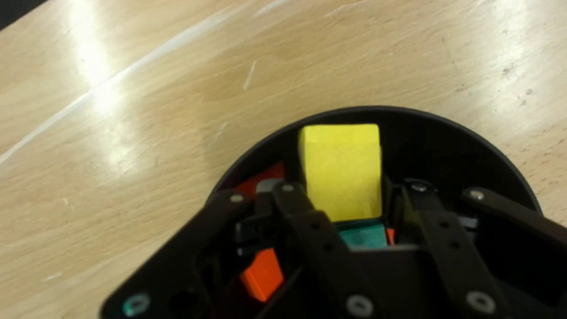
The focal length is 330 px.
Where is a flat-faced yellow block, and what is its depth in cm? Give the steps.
Location: (343, 173)
Edge pixels: (303, 174), (381, 171)
Size in the image = √((381 − 303)² + (174 − 171)²) = 78 px
Real size ≈ 3.6 cm
Distance = focal length × real size / size in the image = 330 × 3.6 / 78 = 15.2 cm
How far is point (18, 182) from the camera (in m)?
0.227
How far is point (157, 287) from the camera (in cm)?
7.9
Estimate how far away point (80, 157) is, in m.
0.220
